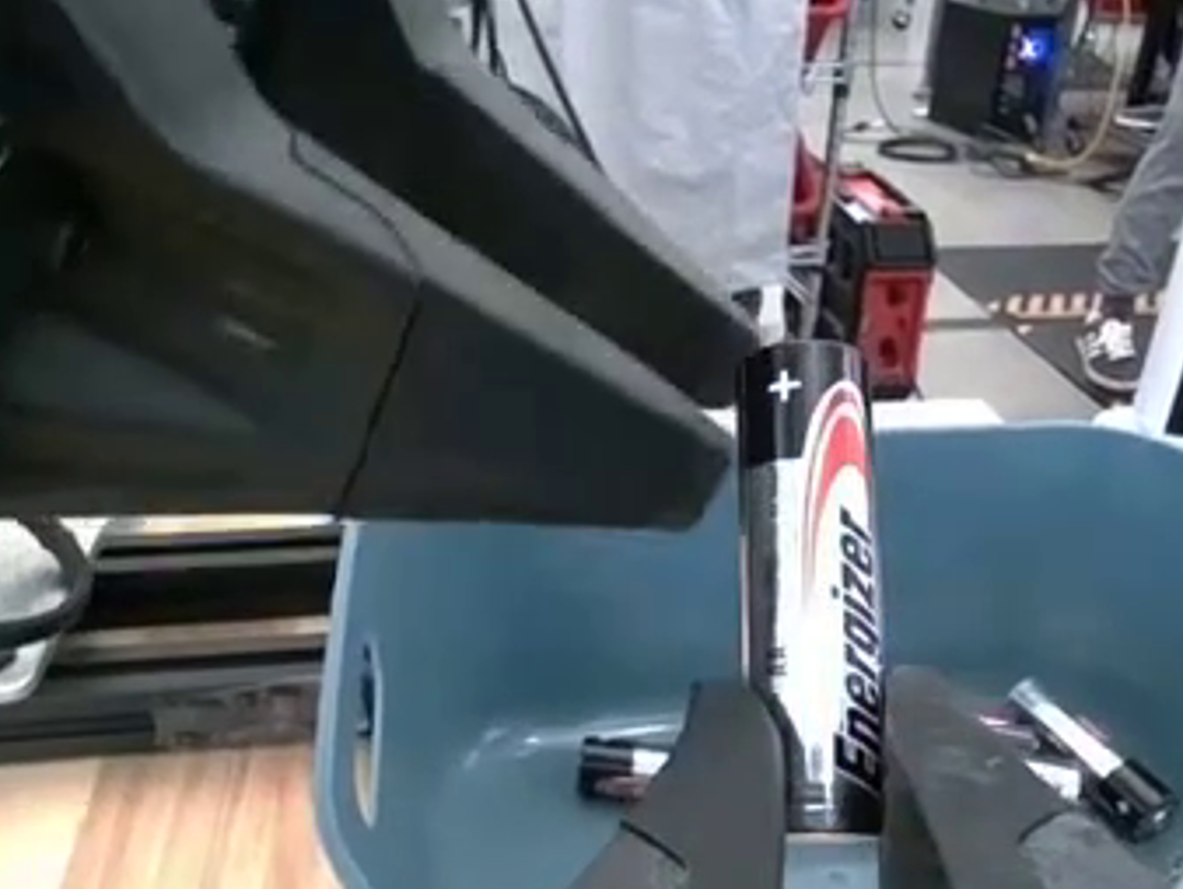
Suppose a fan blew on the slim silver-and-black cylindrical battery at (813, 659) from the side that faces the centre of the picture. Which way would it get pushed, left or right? Right
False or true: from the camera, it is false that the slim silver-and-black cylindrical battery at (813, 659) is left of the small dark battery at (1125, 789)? False
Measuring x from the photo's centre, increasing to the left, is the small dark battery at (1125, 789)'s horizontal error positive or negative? Negative
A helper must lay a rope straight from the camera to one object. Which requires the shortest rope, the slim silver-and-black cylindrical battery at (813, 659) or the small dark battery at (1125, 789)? The slim silver-and-black cylindrical battery
